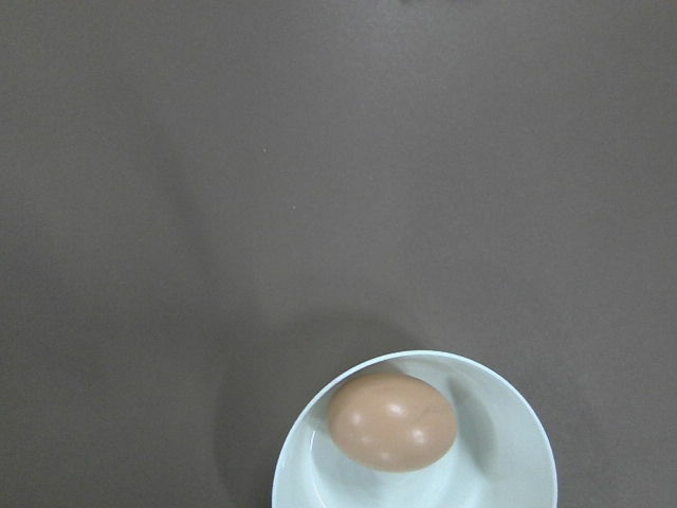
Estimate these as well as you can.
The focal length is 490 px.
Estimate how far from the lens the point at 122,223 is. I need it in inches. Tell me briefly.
The distance between the lens and the point at 122,223 is 9.5 inches.
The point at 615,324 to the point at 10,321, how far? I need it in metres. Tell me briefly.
The straight-line distance between the point at 615,324 and the point at 10,321 is 0.307 metres.
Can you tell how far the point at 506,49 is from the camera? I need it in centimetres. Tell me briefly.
The point at 506,49 has a depth from the camera of 26.3 centimetres.
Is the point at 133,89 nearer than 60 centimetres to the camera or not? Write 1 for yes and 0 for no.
1
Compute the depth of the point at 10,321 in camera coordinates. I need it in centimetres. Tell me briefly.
Measured from the camera, the point at 10,321 is 23.4 centimetres away.
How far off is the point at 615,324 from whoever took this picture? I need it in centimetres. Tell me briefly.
The range from the camera to the point at 615,324 is 26.4 centimetres.
